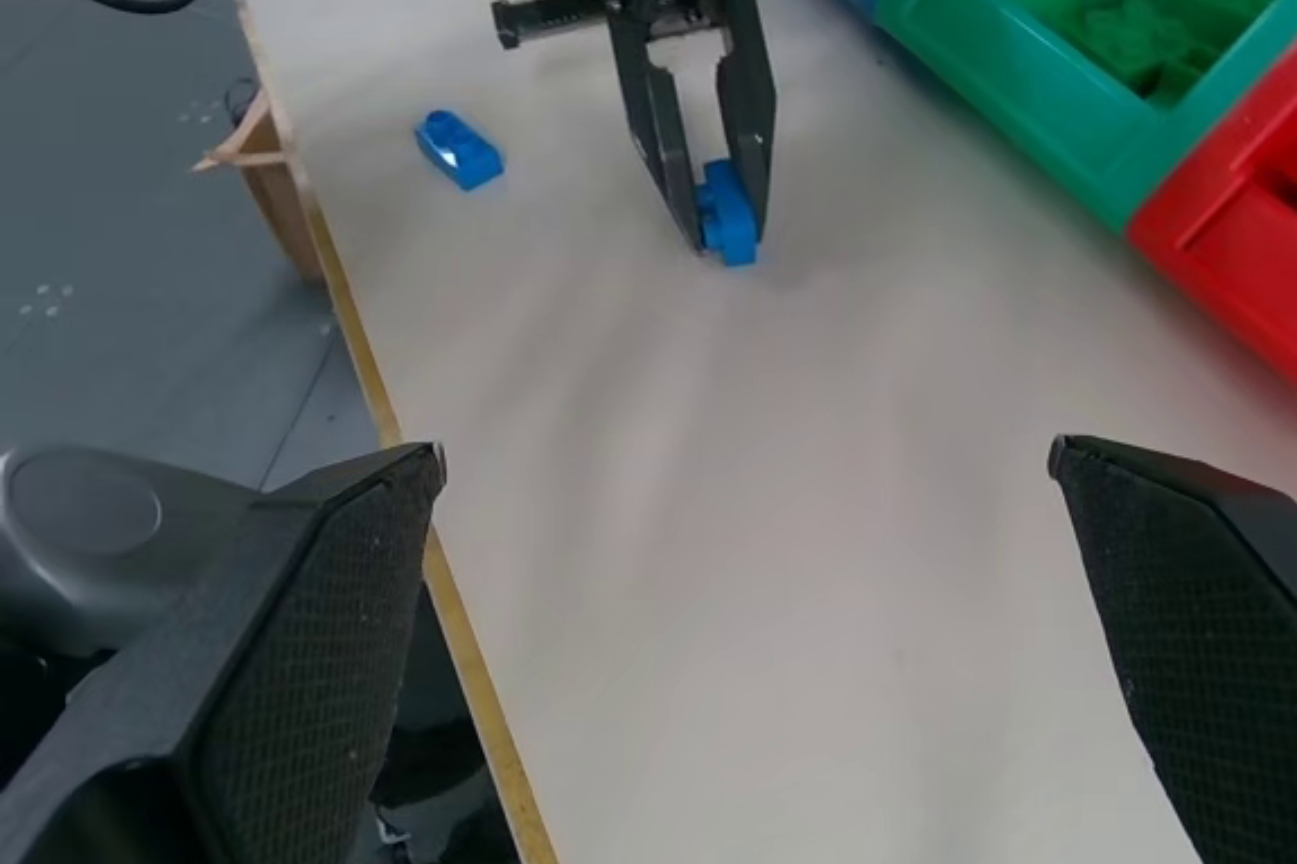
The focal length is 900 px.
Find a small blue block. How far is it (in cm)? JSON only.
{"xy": [454, 147], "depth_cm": 28.4}
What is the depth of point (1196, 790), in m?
0.076
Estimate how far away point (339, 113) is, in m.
0.317
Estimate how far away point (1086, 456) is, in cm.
9.5
